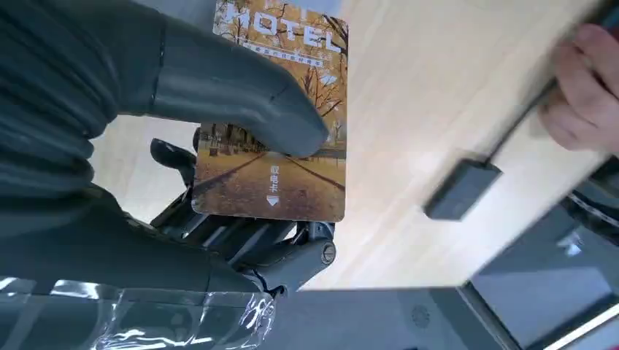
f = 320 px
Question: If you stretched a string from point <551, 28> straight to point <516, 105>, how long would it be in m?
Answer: 0.062

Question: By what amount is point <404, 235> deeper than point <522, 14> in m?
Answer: 0.137

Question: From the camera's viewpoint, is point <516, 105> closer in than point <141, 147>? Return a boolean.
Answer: false

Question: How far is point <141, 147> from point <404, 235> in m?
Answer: 0.274

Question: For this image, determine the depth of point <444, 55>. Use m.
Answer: 0.212

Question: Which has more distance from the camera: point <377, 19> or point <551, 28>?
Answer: point <551, 28>

